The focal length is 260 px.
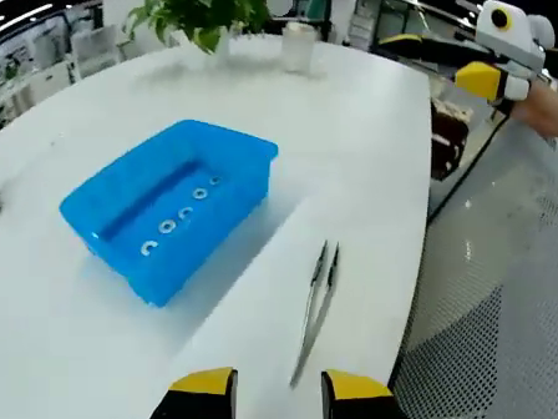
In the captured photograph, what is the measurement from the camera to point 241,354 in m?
0.148

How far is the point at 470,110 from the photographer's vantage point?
88.5 cm

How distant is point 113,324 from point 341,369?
0.164 metres

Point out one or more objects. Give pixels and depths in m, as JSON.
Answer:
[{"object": "slim metal tweezers", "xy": [308, 333], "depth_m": 0.163}]

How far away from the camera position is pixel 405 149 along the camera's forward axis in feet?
1.247

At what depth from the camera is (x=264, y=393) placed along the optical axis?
13.1cm

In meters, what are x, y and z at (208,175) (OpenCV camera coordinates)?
(-0.075, -0.038, 0.273)

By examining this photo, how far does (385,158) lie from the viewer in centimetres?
34.5

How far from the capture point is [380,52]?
453.3cm

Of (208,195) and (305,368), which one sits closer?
(305,368)

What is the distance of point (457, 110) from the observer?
91.3 centimetres

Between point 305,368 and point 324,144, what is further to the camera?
point 324,144

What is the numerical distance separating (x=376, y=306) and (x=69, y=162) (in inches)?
16.89

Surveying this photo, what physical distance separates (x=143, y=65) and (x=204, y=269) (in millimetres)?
887

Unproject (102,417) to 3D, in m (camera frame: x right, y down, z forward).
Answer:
(-0.116, 0.127, 0.099)

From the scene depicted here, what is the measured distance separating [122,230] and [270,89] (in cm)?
42.6

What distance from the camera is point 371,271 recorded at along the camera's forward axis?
20.5cm

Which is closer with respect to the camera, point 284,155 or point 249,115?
point 284,155
